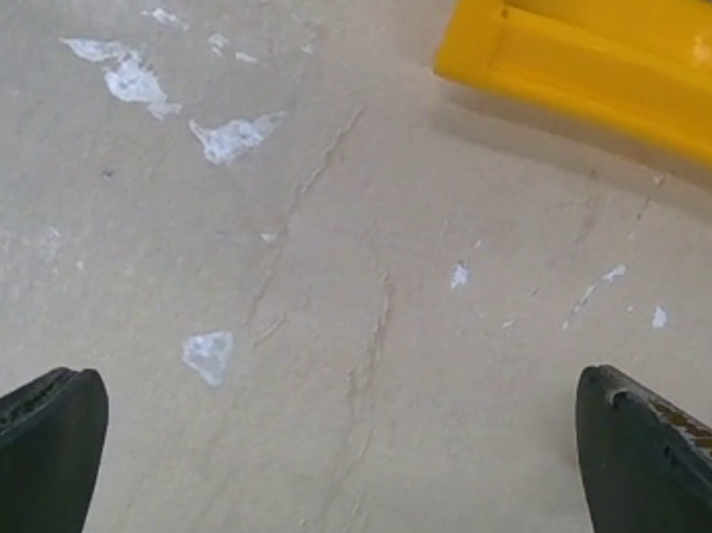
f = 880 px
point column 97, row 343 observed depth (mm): 279
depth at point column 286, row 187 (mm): 289
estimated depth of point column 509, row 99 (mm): 300
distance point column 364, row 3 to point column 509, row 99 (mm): 59
